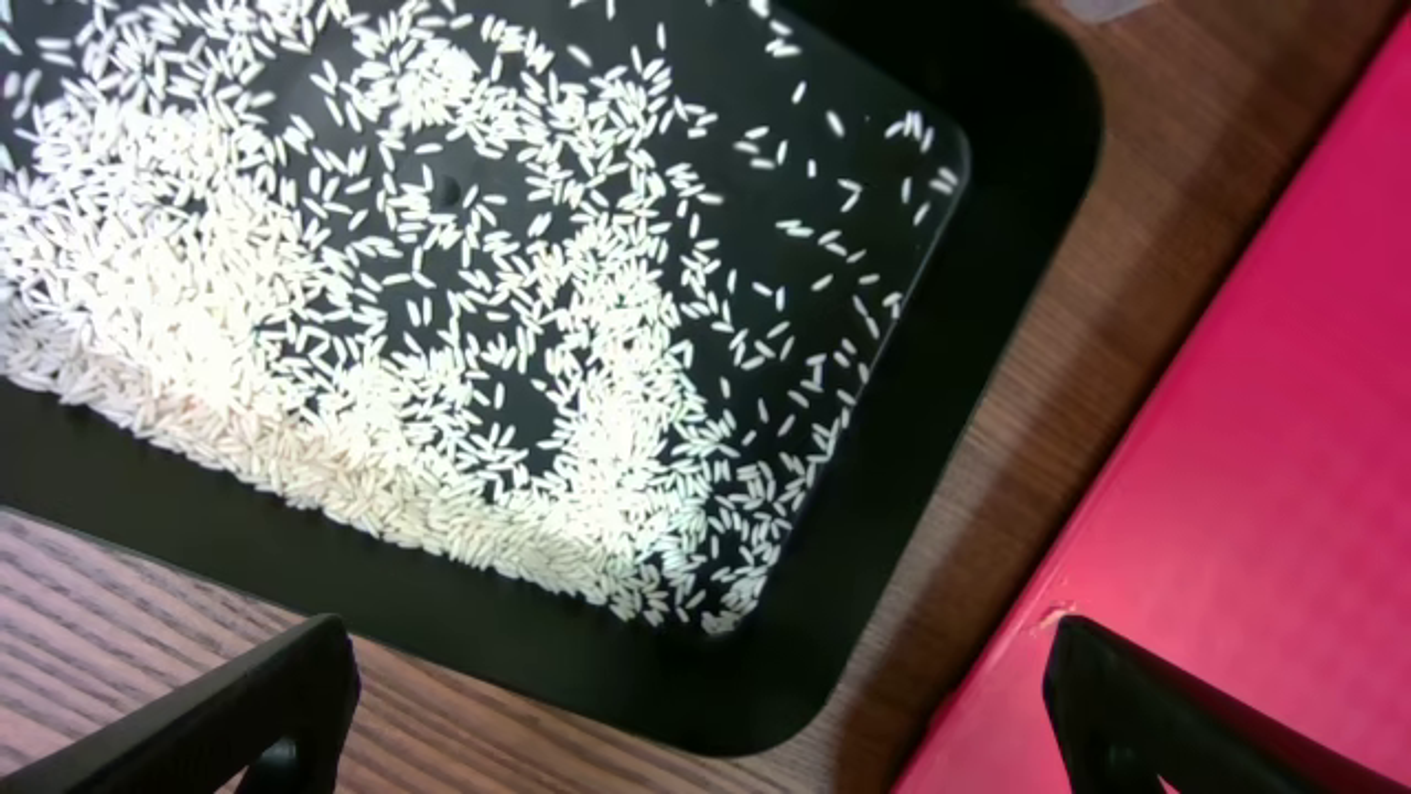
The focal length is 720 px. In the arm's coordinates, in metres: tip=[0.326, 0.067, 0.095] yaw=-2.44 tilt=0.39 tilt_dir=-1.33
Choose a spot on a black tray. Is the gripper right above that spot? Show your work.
Black tray: pixel (717, 695)
Going straight down, the gripper lands at: (635, 483)
Offset right in the image: about 0.019 m
Offset up in the image: about -0.054 m
Image right, in the arm's axes = (cos(yaw), sin(yaw)) = (cos(-2.44), sin(-2.44)) = (-0.764, -0.645)
Image up, in the arm's axes = (-sin(yaw), cos(yaw)) = (0.645, -0.764)
Move = offset right * image right + offset up * image up = 0.019 * (-0.764, -0.645) + (-0.054) * (0.645, -0.764) = (-0.049, 0.029) m
New position = tip + move = (0.326, 0.067) + (-0.049, 0.029) = (0.277, 0.096) m
Length of the move = sqrt((-0.049)^2 + 0.029^2) = 0.057 m
Lined up (within 0.02 m)? 0.057 >= 0.02, so no
